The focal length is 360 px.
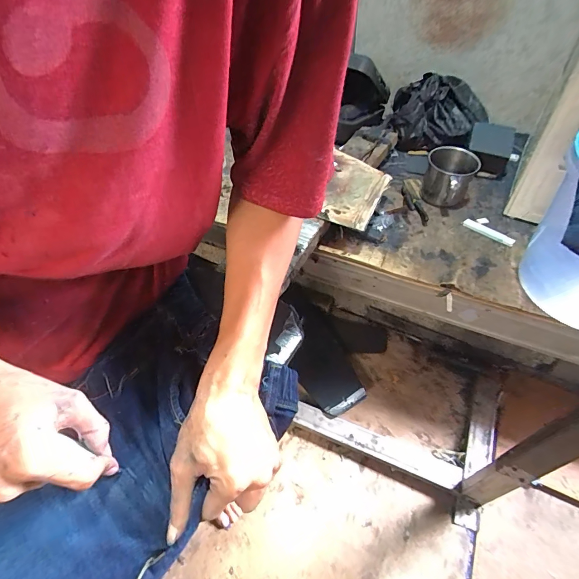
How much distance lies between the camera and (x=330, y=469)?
3.689 feet

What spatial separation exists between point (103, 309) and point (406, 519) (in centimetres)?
105.3

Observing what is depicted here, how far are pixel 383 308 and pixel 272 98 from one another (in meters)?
1.186

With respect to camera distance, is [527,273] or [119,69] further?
[527,273]

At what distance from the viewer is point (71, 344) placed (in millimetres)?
387

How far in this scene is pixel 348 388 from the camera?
120.9 centimetres

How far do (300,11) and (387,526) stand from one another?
120.1cm

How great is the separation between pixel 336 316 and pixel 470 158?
90.2 centimetres

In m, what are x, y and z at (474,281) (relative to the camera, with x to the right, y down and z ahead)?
(0.258, -0.011, 0.505)

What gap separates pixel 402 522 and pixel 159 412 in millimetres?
977

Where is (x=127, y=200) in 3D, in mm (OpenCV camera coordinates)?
(-114, -63, 255)

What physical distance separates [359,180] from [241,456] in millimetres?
455

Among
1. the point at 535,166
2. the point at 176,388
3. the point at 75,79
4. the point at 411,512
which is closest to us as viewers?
the point at 75,79

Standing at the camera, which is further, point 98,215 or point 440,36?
point 440,36

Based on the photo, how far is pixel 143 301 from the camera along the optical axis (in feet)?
1.393

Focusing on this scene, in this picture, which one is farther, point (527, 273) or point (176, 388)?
point (527, 273)

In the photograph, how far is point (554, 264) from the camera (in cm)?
43.3

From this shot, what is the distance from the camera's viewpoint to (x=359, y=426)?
3.768 ft

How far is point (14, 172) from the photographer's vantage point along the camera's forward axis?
21.1 centimetres

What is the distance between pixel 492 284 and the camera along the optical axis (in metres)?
0.505

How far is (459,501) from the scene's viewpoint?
1043mm

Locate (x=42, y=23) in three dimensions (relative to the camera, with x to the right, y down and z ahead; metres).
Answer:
(-0.112, -0.120, 0.164)

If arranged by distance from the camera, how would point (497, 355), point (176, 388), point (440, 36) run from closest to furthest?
point (176, 388)
point (440, 36)
point (497, 355)
